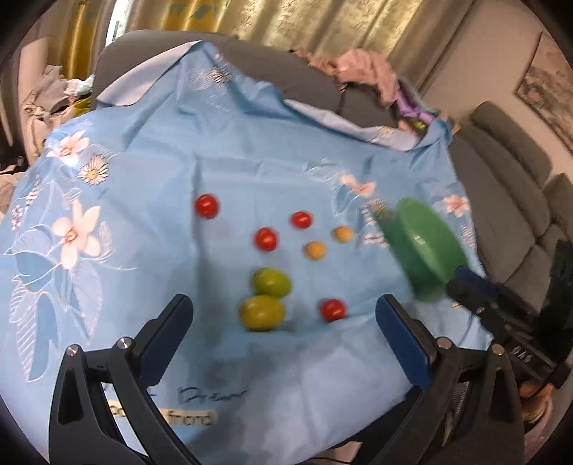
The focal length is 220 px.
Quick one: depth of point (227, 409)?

13.1 cm

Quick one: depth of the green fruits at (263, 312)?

19.3 cm

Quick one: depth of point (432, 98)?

110.2 cm

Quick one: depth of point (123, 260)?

18.7 cm

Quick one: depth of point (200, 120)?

38.2 cm

